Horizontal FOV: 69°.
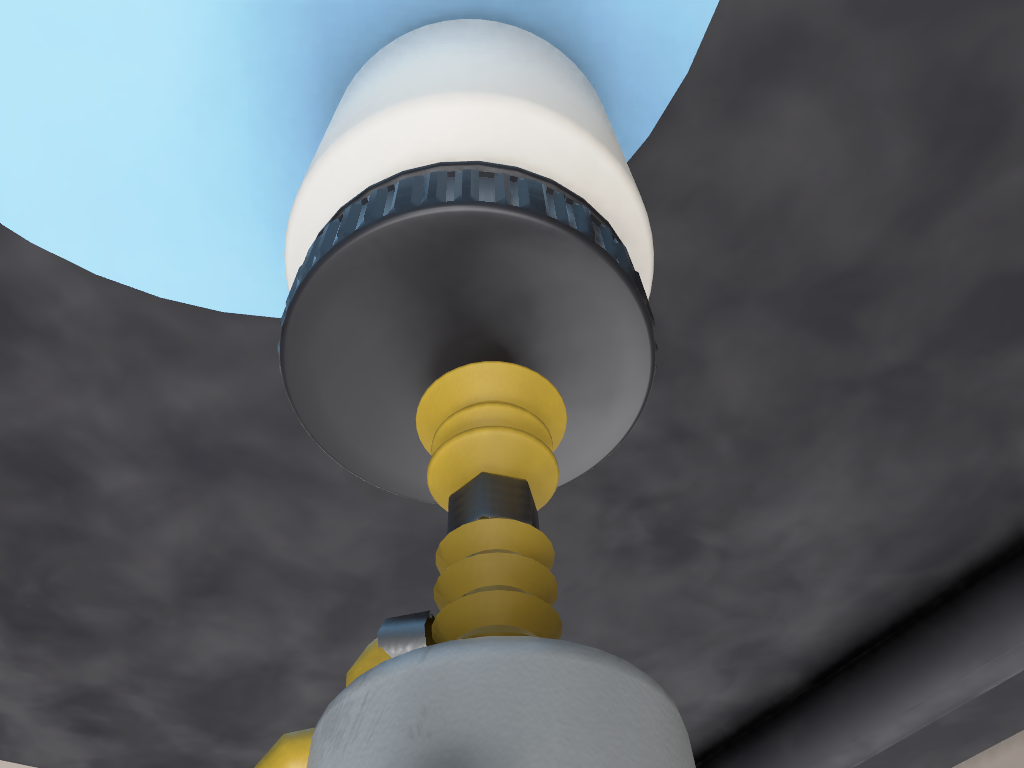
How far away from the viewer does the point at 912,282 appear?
22.4 cm

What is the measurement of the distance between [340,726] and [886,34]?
7.61 inches

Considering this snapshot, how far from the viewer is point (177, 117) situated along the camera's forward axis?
18.4cm

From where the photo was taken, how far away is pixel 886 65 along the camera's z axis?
0.609 feet

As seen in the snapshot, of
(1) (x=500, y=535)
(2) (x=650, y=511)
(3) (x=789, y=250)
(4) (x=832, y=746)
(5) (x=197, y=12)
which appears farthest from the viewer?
(4) (x=832, y=746)

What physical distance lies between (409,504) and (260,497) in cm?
5.3

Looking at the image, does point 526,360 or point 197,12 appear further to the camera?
point 197,12

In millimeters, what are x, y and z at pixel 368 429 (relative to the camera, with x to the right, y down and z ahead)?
(-24, 8, 124)

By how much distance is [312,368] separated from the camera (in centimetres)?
11.6

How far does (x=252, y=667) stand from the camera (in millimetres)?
334

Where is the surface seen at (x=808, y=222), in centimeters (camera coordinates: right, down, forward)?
(8.4, -4.6, 21.1)

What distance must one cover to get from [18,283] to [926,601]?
35.9 cm

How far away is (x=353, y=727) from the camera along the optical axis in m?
0.067

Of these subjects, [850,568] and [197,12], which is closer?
[197,12]

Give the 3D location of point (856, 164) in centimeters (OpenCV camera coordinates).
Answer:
(9.3, -5.9, 20.1)

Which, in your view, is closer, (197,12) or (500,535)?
(500,535)

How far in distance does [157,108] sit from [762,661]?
0.326 metres

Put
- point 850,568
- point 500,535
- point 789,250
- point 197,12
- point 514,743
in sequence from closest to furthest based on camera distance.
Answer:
point 514,743, point 500,535, point 197,12, point 789,250, point 850,568

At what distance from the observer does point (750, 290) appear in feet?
0.735

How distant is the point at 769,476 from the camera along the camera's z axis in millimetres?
273

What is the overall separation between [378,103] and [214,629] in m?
0.263

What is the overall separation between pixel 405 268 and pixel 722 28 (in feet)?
0.392

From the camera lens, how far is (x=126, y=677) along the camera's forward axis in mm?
335
